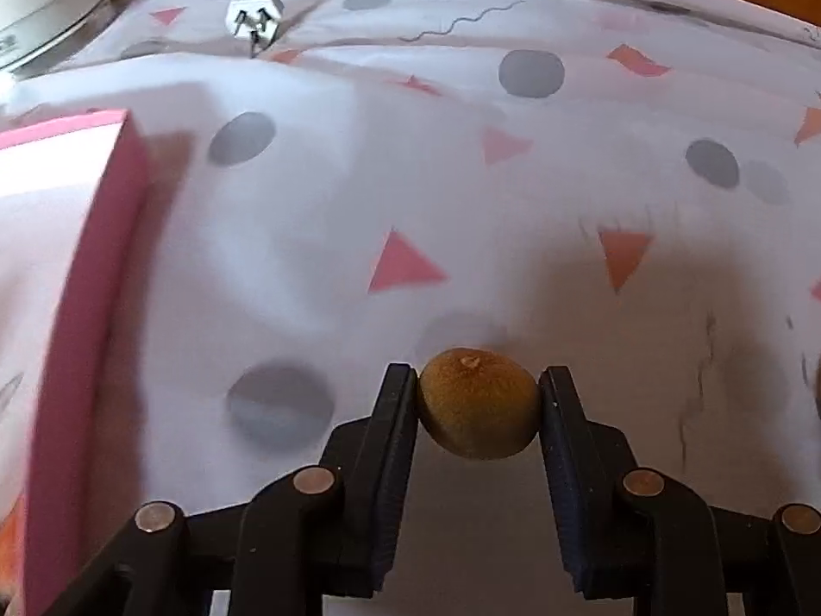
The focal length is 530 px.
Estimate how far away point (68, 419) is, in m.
0.11
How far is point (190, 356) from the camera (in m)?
0.14
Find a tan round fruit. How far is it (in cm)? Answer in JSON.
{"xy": [481, 407], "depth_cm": 10.5}
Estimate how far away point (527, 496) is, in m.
0.13
